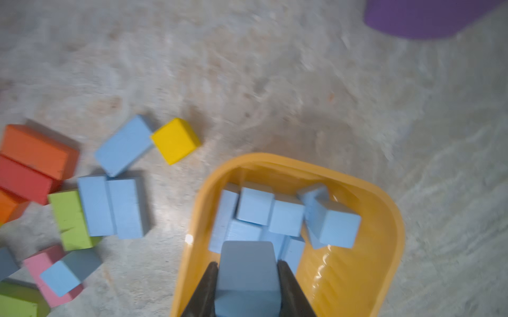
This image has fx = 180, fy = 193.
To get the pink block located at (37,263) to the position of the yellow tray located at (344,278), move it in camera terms 0.331 m to the right, 0.007 m down and 0.014 m back.
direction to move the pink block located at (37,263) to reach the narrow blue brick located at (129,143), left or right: right
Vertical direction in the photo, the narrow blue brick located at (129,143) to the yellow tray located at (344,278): down.
